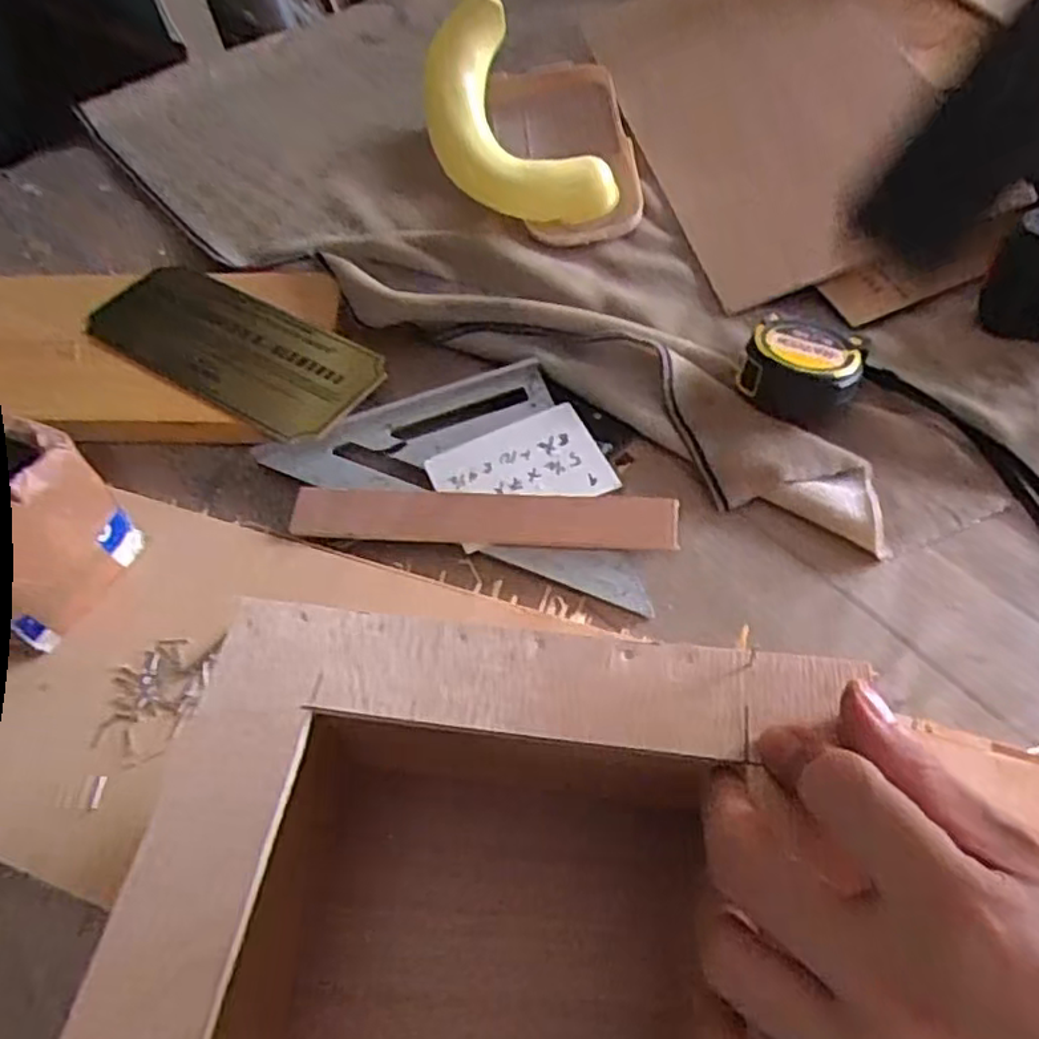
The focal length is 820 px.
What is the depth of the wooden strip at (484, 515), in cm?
45.5
